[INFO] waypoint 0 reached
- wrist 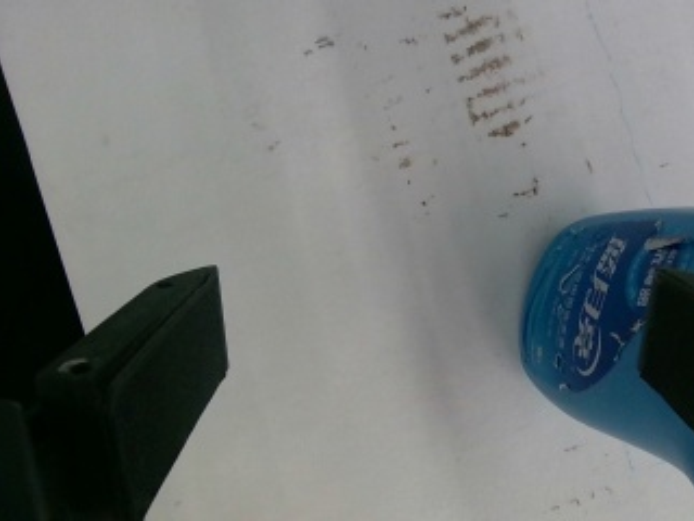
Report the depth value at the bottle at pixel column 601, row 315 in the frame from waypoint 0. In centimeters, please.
The depth is 15.8 cm.
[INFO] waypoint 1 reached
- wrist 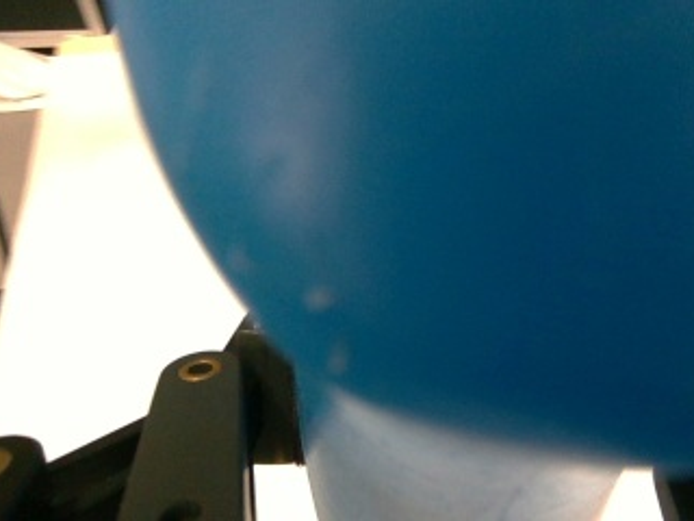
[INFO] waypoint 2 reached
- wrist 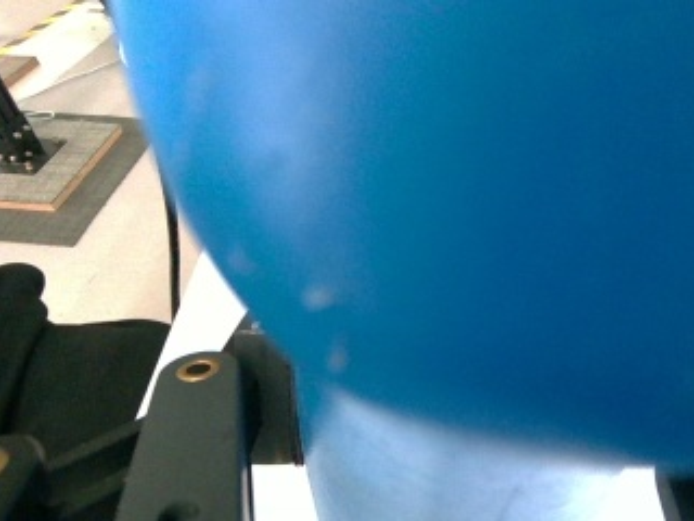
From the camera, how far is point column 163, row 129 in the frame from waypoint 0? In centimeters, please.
Estimated at 25.1 cm.
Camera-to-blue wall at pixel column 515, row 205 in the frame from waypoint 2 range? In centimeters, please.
Its depth is about 4.2 cm.
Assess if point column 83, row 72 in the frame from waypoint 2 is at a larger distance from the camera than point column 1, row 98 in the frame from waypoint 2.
Yes.
